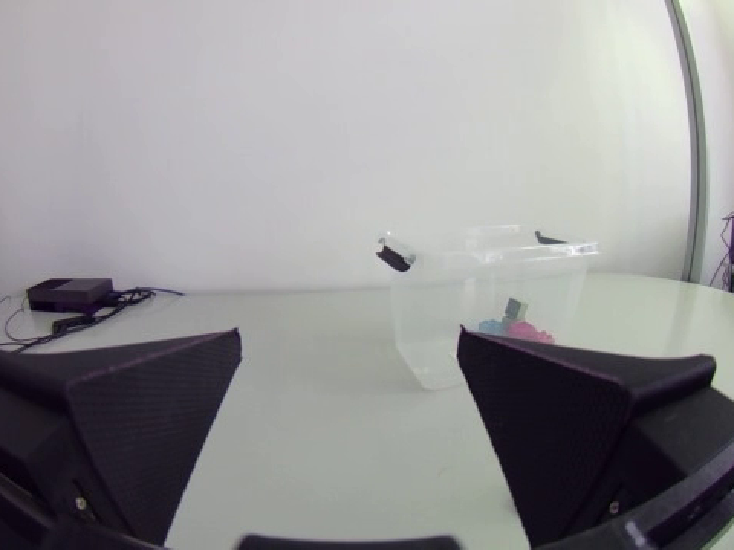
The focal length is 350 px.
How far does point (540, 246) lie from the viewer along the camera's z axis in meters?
0.369

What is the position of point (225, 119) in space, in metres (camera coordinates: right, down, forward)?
(-0.320, -0.350, 0.684)

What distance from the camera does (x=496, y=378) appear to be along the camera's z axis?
0.277 feet

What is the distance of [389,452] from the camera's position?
30.9 centimetres

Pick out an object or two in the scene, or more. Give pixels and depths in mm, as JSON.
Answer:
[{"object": "container", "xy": [442, 306], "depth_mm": 394}]

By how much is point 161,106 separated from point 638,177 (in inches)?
56.44

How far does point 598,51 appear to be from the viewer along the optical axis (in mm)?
742

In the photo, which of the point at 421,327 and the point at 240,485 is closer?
the point at 240,485

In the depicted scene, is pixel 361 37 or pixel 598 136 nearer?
pixel 361 37

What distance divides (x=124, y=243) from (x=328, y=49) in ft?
2.275

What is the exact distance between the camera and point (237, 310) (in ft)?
2.238

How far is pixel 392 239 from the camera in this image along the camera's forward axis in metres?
0.472

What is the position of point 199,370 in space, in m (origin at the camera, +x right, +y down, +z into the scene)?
(-0.041, 0.025, 0.077)

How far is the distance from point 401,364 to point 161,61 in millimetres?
851

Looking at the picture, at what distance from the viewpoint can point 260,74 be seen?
666mm

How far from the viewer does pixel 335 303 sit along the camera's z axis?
0.726 meters

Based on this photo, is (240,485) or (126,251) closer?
(240,485)

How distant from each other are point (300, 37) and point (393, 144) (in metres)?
0.342
